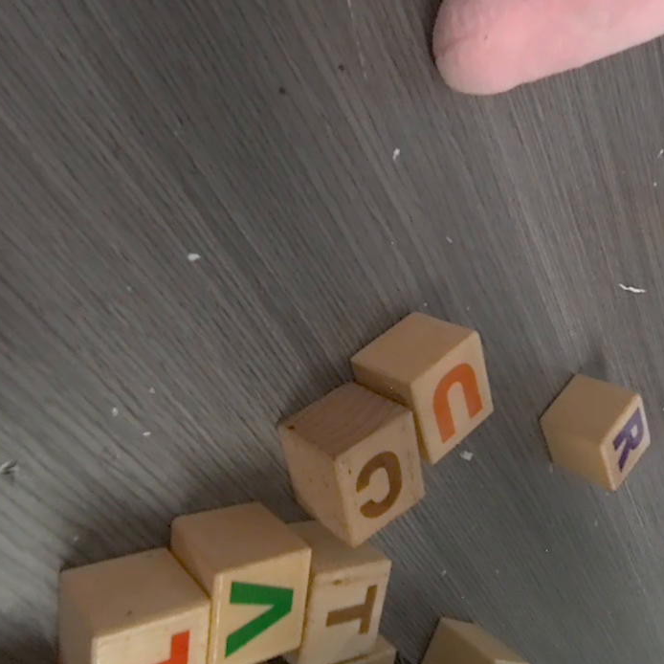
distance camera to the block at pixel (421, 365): 187 mm
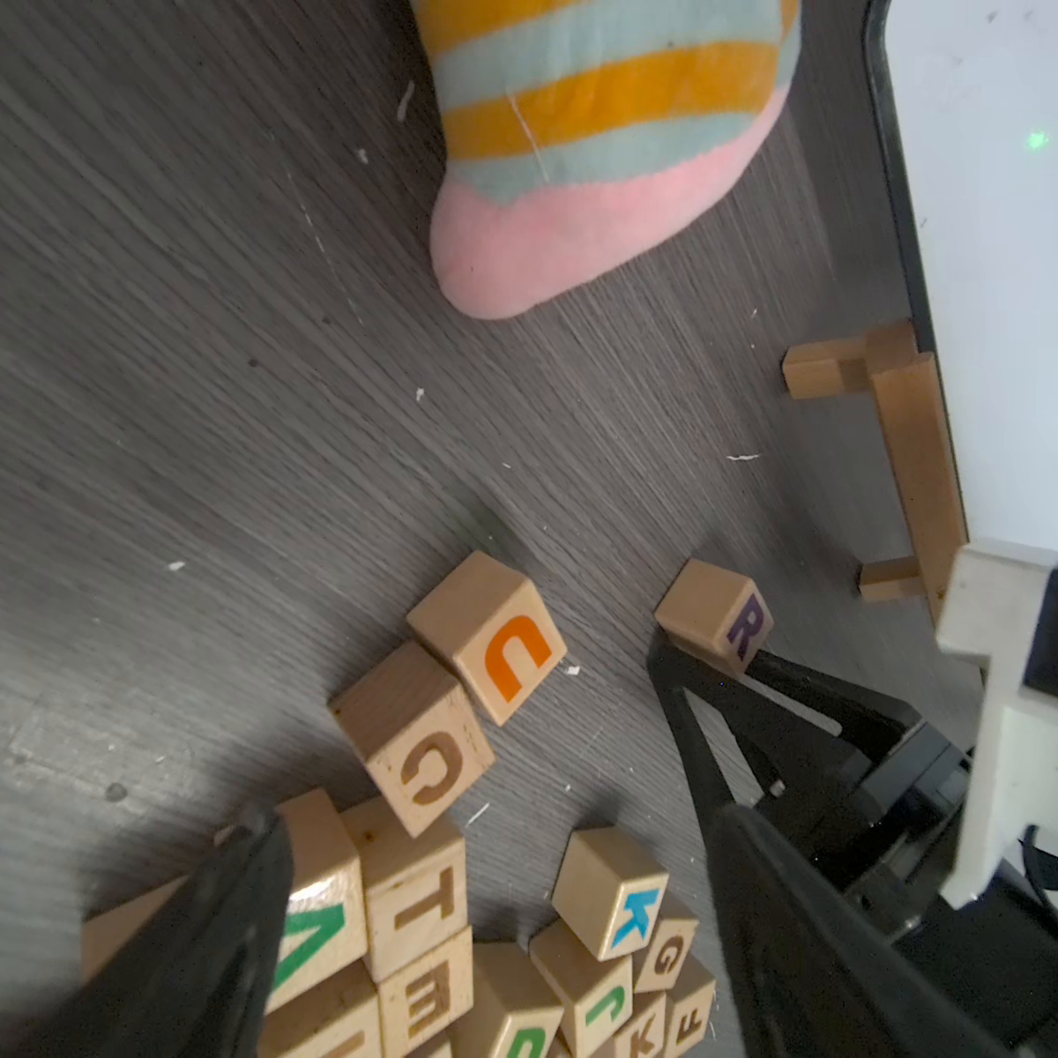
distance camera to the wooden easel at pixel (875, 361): 221 mm
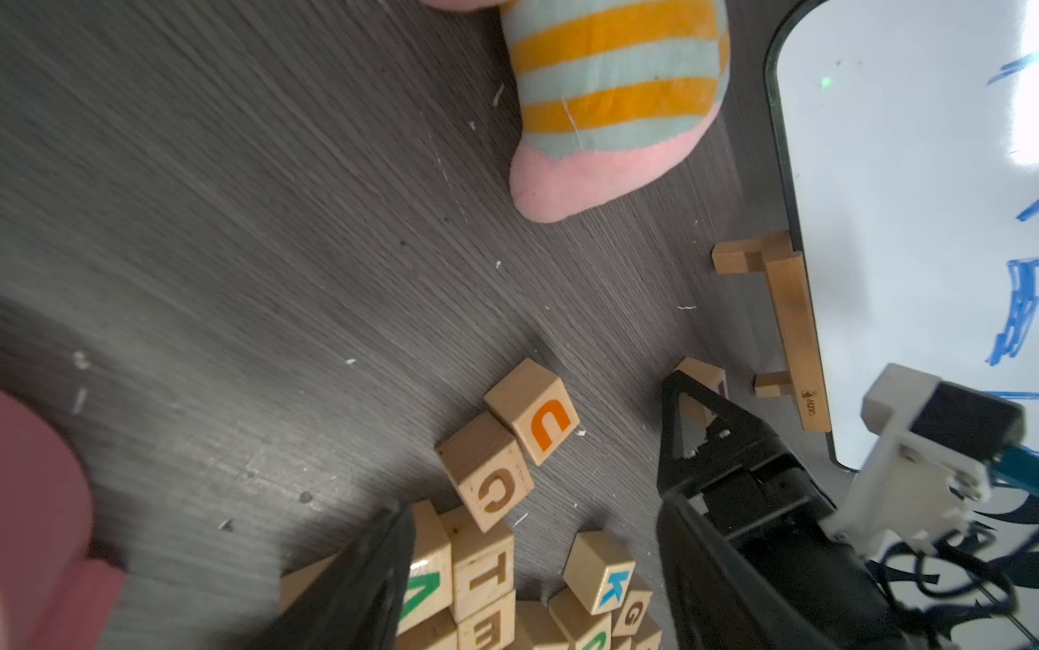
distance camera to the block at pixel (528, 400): 161 mm
